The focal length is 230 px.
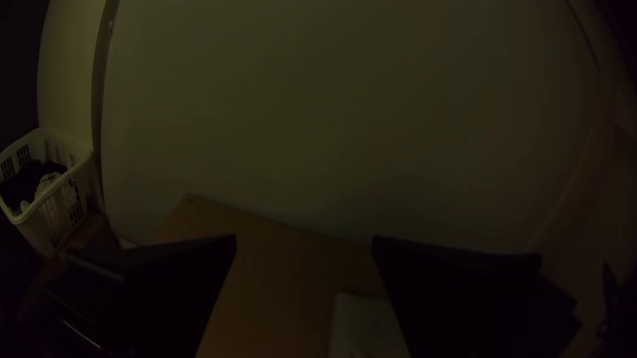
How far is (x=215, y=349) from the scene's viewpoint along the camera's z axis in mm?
281

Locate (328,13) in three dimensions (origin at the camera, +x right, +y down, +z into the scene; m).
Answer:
(0.048, -0.335, 0.364)

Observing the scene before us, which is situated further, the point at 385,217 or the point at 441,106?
the point at 385,217

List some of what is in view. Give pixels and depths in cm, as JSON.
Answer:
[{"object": "t-shirt", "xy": [368, 325], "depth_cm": 40.7}]

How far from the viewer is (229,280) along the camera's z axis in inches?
16.30

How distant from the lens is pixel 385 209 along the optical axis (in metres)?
0.60

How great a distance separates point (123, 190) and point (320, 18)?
0.75m

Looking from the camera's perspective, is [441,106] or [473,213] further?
[473,213]

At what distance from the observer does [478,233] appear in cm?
65.4

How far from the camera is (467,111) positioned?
44.8 cm

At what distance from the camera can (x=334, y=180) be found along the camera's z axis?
0.55 meters

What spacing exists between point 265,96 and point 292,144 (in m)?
0.12

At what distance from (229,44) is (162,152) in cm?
32.4

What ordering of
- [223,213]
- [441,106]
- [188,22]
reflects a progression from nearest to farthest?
[188,22], [441,106], [223,213]

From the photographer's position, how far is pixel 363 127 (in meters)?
0.49

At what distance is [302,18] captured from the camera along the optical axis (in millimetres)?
372

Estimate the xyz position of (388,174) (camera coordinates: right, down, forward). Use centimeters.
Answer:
(20.9, -1.7, 54.4)

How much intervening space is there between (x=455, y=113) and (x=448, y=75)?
9.7cm
